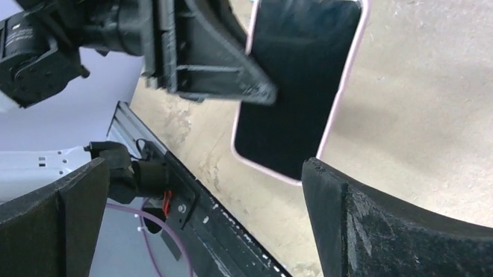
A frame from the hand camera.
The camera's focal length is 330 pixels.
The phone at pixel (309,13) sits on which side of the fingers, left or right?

right

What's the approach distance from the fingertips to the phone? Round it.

11 cm

